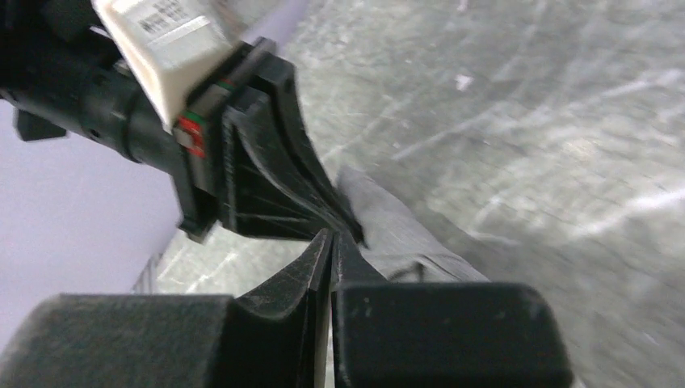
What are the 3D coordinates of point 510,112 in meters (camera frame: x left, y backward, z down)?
(-0.092, -0.199, -0.045)

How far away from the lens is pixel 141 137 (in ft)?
0.559

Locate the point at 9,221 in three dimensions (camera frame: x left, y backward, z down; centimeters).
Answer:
(44.7, -45.6, 3.8)

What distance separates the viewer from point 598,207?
153 mm

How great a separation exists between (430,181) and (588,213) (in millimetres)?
90

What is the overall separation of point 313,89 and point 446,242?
243mm

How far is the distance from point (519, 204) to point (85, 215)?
563mm

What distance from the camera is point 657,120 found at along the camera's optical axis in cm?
14.8

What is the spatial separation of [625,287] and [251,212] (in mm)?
181

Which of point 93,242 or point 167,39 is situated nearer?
point 167,39

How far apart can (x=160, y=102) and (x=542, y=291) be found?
0.179 metres

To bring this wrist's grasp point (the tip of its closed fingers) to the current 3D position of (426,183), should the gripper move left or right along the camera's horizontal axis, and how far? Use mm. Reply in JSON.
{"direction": "right", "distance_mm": 55}

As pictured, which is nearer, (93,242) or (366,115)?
(366,115)

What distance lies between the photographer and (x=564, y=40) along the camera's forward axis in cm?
19.0

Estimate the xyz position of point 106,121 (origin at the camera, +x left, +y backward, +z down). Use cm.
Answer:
(11.9, -17.1, -3.5)

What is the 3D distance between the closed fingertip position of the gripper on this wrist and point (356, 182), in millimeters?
80

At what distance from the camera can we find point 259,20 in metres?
0.465

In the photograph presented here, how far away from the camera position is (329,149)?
315mm

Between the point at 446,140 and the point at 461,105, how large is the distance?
0.082 ft

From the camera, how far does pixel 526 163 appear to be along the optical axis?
0.183m

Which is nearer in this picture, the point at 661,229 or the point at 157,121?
the point at 661,229

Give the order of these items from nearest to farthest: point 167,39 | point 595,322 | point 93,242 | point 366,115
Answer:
point 167,39, point 595,322, point 366,115, point 93,242

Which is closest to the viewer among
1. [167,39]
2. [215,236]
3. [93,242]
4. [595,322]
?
[167,39]

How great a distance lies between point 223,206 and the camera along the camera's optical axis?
7.76 inches

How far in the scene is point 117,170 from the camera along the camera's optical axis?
48.5 cm

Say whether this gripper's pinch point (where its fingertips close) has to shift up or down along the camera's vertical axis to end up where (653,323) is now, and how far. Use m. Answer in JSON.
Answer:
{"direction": "down", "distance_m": 0.030}

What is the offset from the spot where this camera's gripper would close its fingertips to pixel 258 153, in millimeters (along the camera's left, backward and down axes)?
(35, -10, -37)
